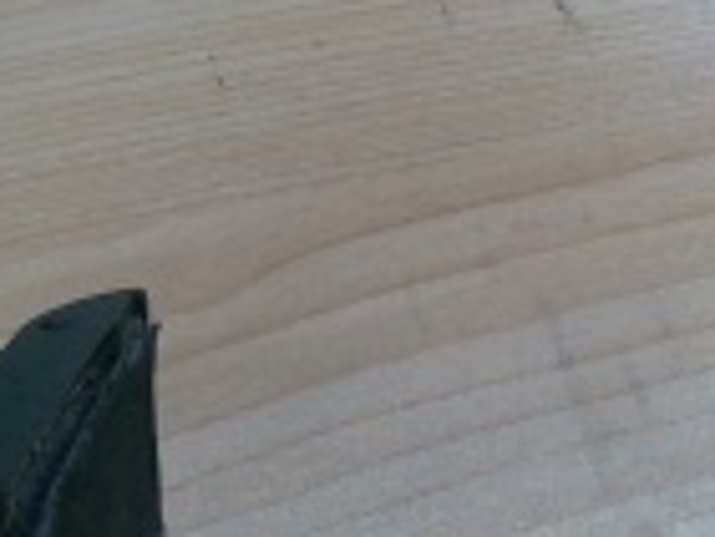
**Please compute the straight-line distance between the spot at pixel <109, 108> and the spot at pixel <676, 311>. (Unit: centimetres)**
About 10.3 centimetres apart.

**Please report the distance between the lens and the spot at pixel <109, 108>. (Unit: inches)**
Somewhere near 7.7 inches.

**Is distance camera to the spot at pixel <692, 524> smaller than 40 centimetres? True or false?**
true

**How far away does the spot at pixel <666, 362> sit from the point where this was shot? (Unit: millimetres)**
Somewhere near 163 millimetres.

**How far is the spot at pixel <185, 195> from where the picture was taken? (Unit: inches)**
Depth: 7.3 inches.

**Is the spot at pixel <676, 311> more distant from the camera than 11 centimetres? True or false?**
true

